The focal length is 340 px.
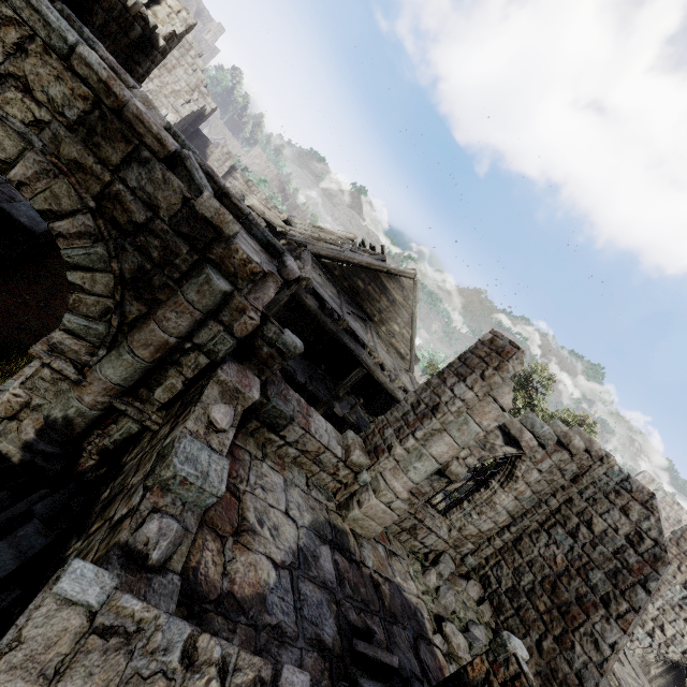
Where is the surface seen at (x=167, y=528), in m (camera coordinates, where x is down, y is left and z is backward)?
(1.83, 1.73, -3.39)

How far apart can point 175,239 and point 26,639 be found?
3809 millimetres

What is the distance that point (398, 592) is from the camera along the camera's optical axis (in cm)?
750

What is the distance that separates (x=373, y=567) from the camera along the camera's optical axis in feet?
24.0

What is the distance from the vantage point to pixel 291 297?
468 inches

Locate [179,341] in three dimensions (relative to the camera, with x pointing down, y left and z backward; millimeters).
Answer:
(-22, 2241, -4703)

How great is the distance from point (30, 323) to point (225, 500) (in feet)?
19.8

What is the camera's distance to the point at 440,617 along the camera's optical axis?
7887 mm

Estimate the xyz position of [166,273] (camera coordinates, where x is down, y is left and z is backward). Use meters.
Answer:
(-0.91, 2.28, -4.44)

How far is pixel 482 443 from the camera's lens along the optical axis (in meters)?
9.25

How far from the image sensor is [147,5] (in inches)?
409

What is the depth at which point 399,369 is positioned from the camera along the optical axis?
16156 millimetres

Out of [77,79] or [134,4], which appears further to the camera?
[134,4]

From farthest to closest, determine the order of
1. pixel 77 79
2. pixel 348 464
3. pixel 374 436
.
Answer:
pixel 374 436
pixel 348 464
pixel 77 79

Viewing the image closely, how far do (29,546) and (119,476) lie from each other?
3.56ft

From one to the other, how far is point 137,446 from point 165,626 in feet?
11.0

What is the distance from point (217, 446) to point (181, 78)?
2725cm

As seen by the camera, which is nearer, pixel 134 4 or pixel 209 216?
pixel 209 216

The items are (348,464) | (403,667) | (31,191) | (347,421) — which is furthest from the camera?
(347,421)

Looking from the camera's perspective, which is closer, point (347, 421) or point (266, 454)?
point (266, 454)

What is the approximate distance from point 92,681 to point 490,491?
9.96 m

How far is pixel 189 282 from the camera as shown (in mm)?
4441

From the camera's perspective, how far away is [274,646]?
411 cm
